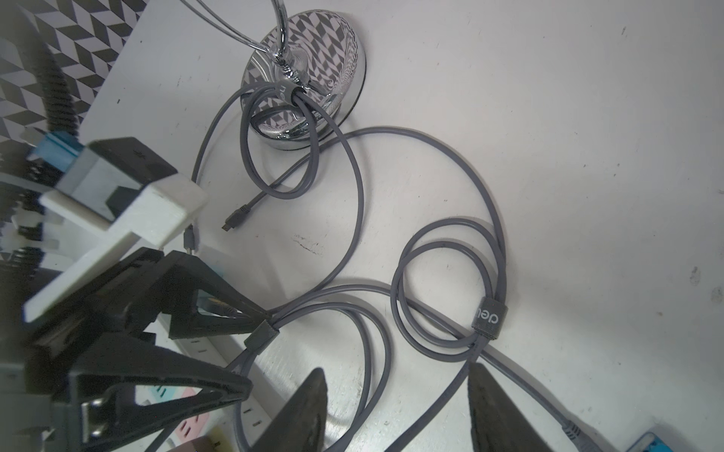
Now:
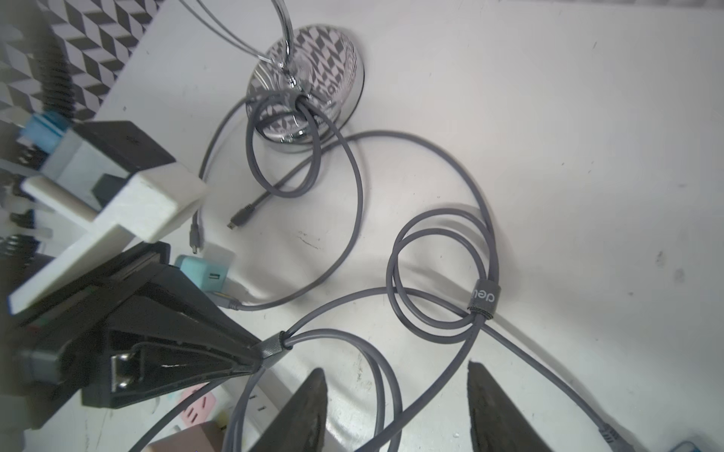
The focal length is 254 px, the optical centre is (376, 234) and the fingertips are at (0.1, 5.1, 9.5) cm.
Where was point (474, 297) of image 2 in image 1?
[477, 317]
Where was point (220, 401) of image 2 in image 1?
[213, 416]
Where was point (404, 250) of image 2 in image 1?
[410, 263]
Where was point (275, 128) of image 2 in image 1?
[272, 122]
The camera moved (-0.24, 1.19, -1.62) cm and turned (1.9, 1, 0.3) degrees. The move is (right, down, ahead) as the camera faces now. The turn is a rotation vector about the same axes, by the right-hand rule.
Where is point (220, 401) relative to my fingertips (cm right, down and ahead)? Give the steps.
Match in image 1: (213, 416)
Lens distortion: small
Corrected for the turn = (213, 416) rotated by (-1.9, -1, -0.3) degrees = (203, 432)
Shift in y = 432 - 401 = 31 px
Pixels from centre = 432 - 234 = 198 px
Depth = (focal length × move down - pixels from centre × move ahead) / shift = (254 × 1.19 - 198 × (-1.62)) / 31 = (302.26 - (-320.76)) / 31 = 623.02 / 31 = 20.1 cm
Right of the camera ≈ -12.5 cm
Down from the camera ≈ 12.4 cm
Offset = (right, down, depth) - fingertips = (-12.5, 12.4, 20.1) - (0.1, 5.1, 9.5) = (-12.6, 7.3, 10.6) cm
Is that point where the fingertips would close? no
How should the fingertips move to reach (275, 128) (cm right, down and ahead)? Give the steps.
Match in image 1: (272, 122)
Lens distortion: small
Corrected for the turn = (272, 122) rotated by (-1.9, -1, -0.3) degrees = (268, 132)
Shift in x = 268 - 275 = -7 px, too small to triangulate
Depth ≈ 27.6 cm
Right of the camera ≈ -11.1 cm
Down from the camera ≈ -10.9 cm
Offset = (right, down, depth) - fingertips = (-11.1, -10.9, 27.6) - (0.1, 5.1, 9.5) = (-11.2, -16.0, 18.1) cm
Is that point where the fingertips would close? no
